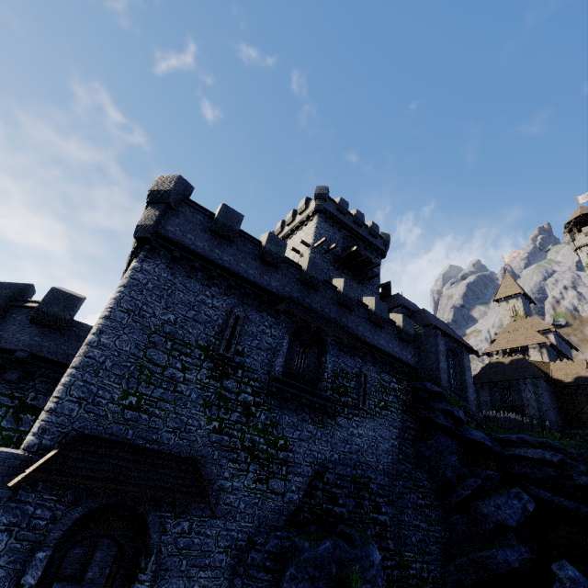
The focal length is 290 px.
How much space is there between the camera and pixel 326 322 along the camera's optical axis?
1766cm

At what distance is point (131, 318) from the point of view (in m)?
12.3

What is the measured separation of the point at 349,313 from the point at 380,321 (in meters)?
2.66

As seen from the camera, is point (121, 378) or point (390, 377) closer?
point (121, 378)

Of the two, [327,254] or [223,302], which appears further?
[327,254]

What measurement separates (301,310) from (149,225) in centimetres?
879

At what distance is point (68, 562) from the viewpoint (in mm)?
12922

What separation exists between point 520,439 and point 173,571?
22118mm

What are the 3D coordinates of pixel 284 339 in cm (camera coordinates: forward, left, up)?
(1612, 53, -249)

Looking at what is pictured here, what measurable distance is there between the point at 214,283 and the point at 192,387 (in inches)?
202

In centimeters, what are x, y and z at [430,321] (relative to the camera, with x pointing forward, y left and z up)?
(2530, -1174, -233)

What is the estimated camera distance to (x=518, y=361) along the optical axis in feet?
99.8

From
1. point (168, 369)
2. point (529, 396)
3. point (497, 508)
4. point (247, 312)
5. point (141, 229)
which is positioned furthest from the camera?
point (529, 396)

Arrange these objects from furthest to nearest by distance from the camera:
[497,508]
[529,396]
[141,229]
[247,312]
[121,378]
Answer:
[529,396]
[497,508]
[247,312]
[141,229]
[121,378]

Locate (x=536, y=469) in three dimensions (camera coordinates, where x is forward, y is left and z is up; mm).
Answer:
(18859, -15530, -11227)

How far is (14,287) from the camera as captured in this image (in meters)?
15.3

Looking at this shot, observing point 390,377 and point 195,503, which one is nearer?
point 195,503

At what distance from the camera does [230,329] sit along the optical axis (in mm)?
14500

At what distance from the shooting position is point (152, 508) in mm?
10508

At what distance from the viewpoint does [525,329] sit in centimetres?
3712

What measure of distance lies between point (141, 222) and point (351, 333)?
13379 mm

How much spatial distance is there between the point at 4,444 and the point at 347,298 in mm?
18175

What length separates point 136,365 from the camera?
11.8m
